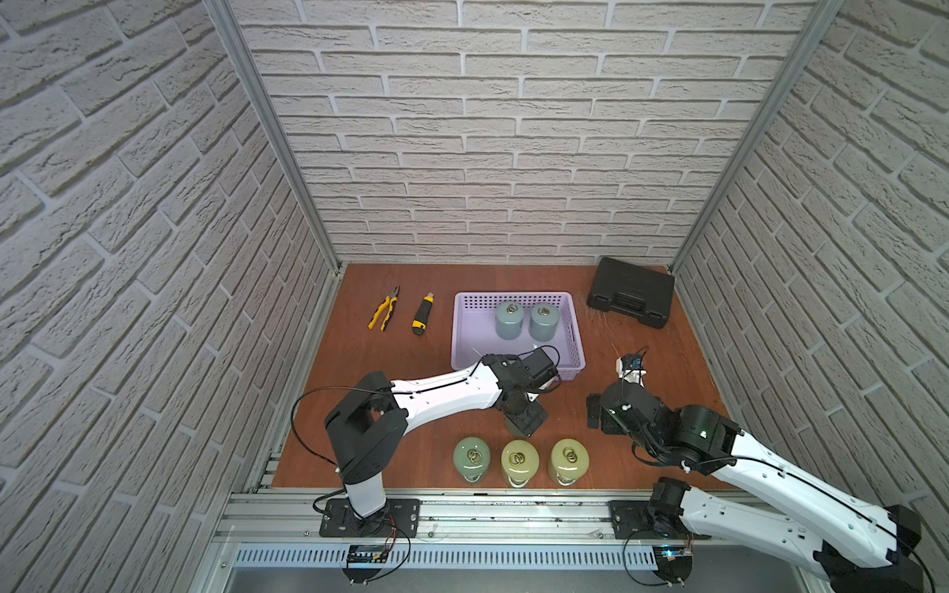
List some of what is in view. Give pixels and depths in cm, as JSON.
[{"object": "black plastic tool case", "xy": [646, 293], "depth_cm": 108.6}]
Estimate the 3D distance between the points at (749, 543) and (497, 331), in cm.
68.4
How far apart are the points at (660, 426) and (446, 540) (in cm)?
50.2
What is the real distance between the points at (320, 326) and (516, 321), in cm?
60.7
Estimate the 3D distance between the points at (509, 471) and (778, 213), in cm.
84.8
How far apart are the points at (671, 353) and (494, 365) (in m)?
0.658
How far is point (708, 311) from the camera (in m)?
1.101
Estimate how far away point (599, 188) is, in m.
1.042
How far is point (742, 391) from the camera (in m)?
0.950
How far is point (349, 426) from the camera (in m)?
0.481
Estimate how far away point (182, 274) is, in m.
0.636
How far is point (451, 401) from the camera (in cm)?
52.4
